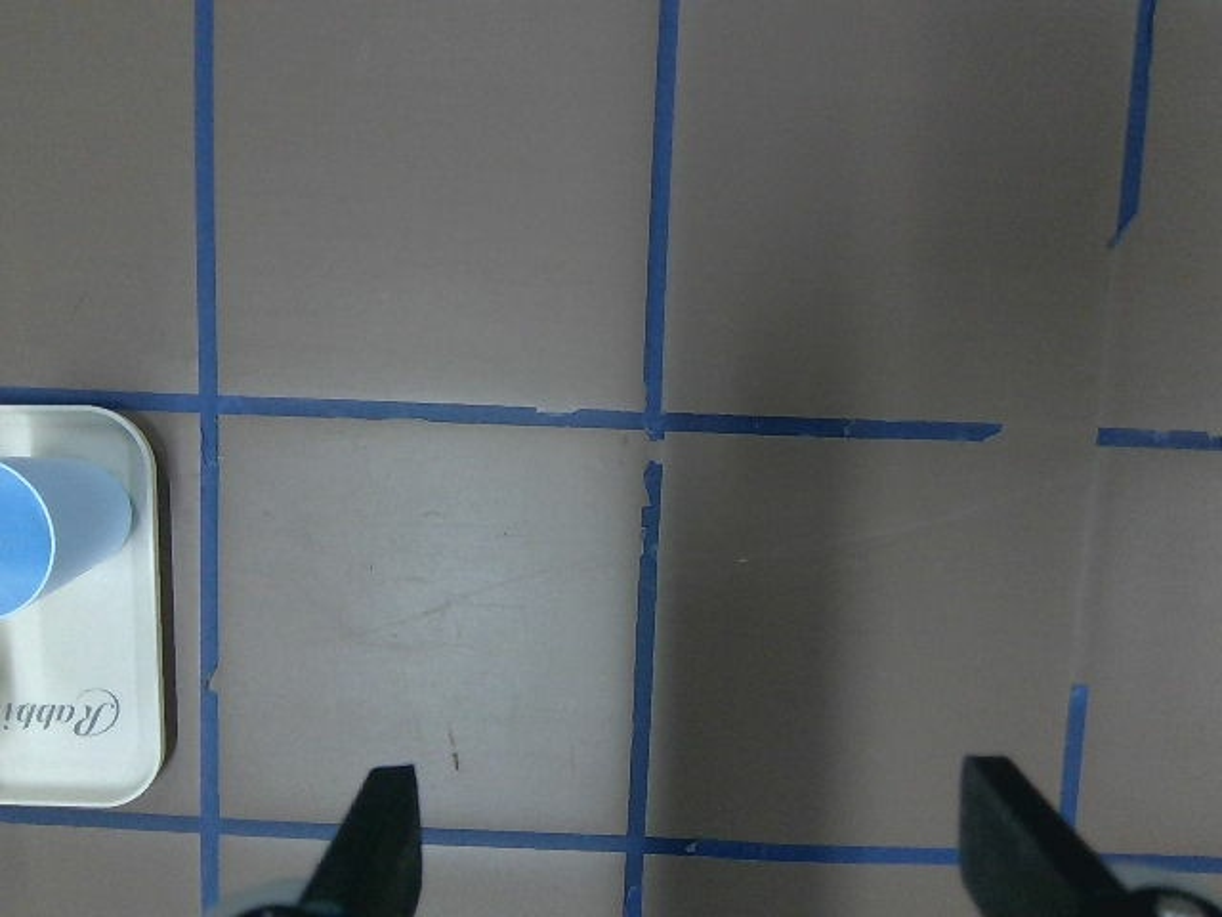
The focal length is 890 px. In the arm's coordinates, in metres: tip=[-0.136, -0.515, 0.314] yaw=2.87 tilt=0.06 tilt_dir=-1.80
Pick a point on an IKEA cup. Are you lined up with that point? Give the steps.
IKEA cup: at (65, 514)
Where the gripper would land: (645, 534)
Offset right in the image ≈ -0.270 m
Offset up in the image ≈ 0.024 m
Image right, in the arm's axes = (cos(yaw), sin(yaw)) = (cos(2.87), sin(2.87)) = (-0.963, 0.268)
Image up, in the arm's axes = (-sin(yaw), cos(yaw)) = (-0.268, -0.963)
Move = offset right × image right + offset up × image up = -0.270 × (-0.963, 0.268) + 0.024 × (-0.268, -0.963) = (0.254, -0.095) m
Target = tip + move = (-0.136, -0.515) + (0.254, -0.095) = (0.118, -0.610) m
Distance to move = √(0.254² + (-0.095)²) = 0.271 m
Lined up (within 0.02 m)? 0.271 ≥ 0.02, so no
